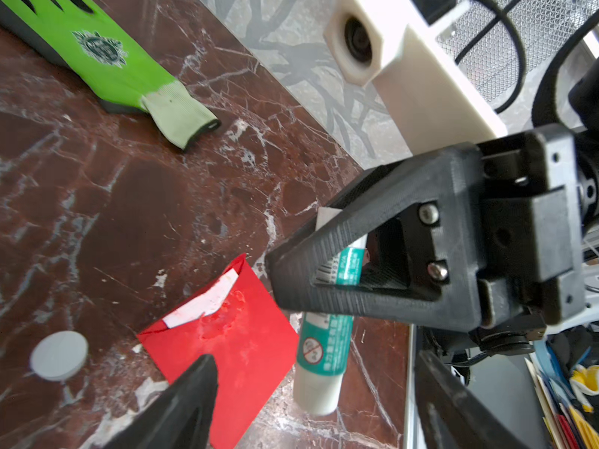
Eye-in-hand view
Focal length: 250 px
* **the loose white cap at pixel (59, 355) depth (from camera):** 15.8 centimetres
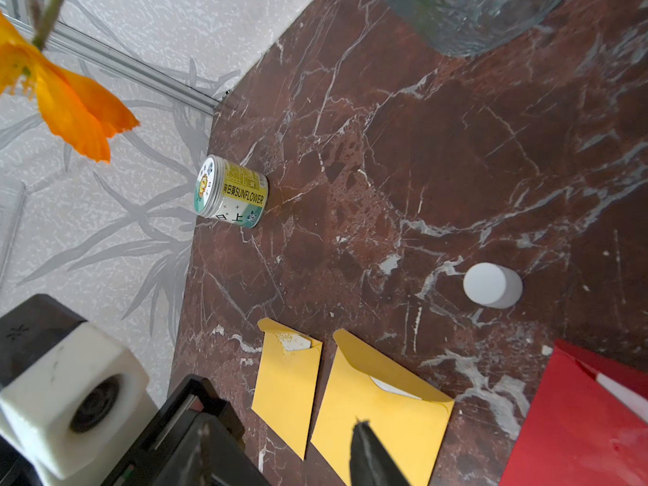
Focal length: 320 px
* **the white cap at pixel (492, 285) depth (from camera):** 20.1 centimetres
